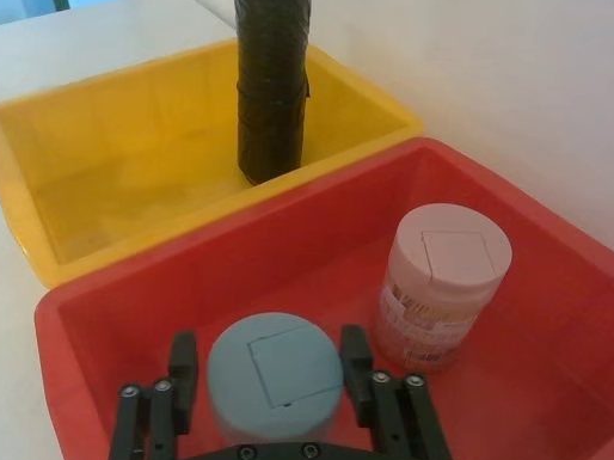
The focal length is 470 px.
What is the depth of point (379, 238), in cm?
31.0
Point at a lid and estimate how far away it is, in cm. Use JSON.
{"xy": [450, 251], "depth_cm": 20.2}
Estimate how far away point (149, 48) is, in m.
0.52
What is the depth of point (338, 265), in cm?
29.8
